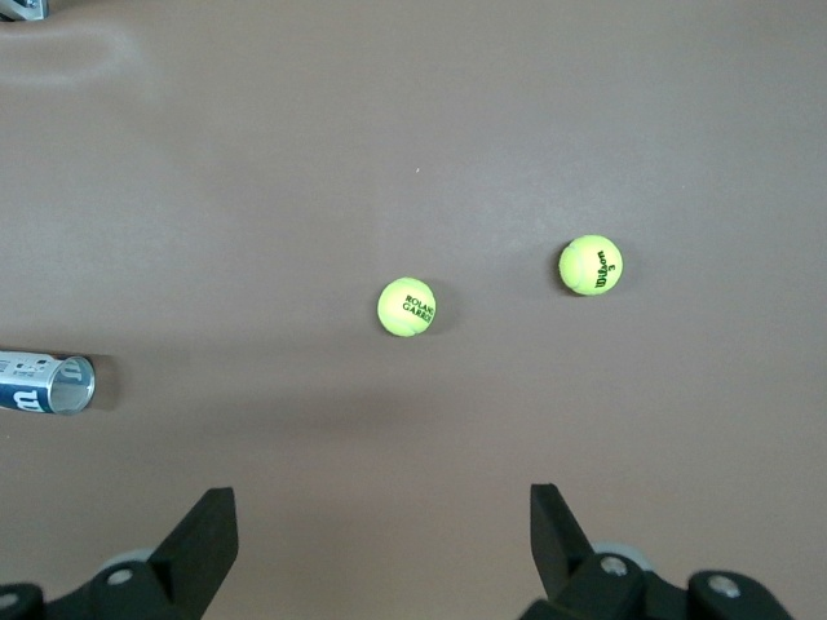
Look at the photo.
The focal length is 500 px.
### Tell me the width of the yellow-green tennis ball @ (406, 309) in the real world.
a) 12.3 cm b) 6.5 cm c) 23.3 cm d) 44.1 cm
b

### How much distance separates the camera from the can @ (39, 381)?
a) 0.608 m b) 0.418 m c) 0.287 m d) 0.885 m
a

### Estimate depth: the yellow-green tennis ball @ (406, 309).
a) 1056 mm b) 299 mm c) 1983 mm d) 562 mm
d

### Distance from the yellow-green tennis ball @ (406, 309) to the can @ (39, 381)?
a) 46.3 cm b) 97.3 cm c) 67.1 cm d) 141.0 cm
a

